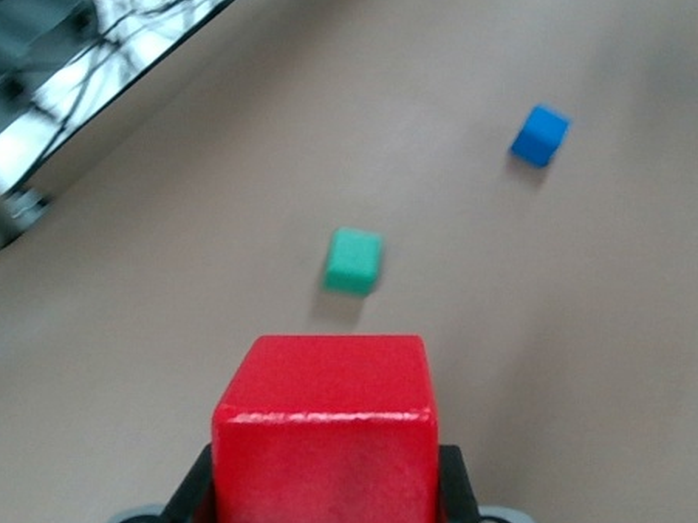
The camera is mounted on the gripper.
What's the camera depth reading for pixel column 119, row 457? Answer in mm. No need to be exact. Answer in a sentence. Pixel column 119, row 457 sits about 539 millimetres away.
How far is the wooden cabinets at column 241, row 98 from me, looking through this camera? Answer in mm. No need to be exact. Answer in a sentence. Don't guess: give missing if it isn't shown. missing
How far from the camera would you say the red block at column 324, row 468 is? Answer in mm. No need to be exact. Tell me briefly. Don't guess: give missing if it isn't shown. Approximately 126 millimetres.
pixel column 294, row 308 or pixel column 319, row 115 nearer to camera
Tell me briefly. Should be pixel column 294, row 308.
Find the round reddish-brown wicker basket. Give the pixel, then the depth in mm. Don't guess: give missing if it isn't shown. missing
